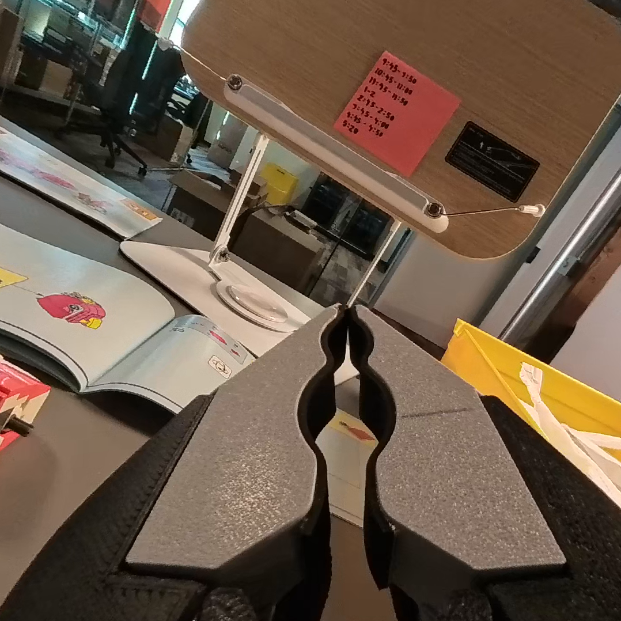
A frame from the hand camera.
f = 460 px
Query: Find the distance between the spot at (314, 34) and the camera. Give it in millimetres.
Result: Approximately 414 millimetres.
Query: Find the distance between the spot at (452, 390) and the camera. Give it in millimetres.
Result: Approximately 94 millimetres.
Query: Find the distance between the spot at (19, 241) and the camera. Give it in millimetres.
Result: Approximately 337 millimetres.
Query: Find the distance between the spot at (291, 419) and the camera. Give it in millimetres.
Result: Approximately 90 millimetres.
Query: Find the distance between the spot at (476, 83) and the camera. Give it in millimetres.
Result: Approximately 395 millimetres.
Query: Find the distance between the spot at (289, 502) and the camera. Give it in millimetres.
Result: Approximately 72 millimetres.
